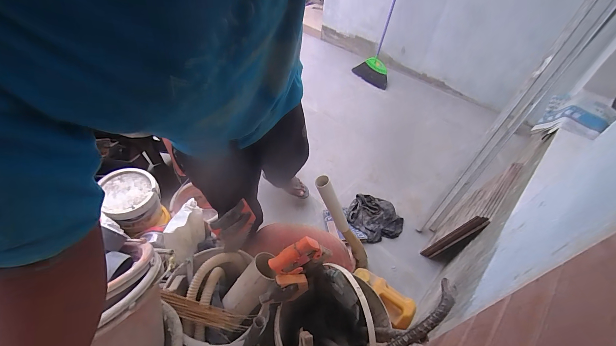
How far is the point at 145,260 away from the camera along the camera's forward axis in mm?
582

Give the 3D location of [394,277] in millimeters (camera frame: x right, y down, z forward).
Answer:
(360, 437, 1147)

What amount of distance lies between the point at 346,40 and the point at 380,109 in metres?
0.874

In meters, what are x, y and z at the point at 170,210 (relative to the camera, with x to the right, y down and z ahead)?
(-0.581, 0.159, 1.159)

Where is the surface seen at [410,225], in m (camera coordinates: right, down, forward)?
(0.489, 0.253, 1.316)

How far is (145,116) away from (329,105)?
200.1cm

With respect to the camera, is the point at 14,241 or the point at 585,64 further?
the point at 585,64

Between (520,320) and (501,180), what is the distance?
3.256 ft

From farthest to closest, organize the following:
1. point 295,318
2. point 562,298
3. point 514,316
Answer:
1. point 295,318
2. point 514,316
3. point 562,298

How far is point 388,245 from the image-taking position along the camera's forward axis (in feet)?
4.163

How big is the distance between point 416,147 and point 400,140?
0.121 meters

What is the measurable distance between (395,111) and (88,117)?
6.610 ft

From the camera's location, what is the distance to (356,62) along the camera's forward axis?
2.393 metres

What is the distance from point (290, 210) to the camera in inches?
53.93

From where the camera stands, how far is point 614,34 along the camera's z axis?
1.141 metres

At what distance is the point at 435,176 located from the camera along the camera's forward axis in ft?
4.831

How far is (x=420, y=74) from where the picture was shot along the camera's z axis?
7.132 feet

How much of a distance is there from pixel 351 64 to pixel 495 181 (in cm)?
162.1

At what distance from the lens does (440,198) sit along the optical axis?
53.22 inches

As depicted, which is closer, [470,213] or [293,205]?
[470,213]

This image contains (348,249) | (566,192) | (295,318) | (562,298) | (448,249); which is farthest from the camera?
(448,249)

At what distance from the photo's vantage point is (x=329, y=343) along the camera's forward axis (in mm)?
822

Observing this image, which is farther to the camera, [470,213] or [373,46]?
[373,46]
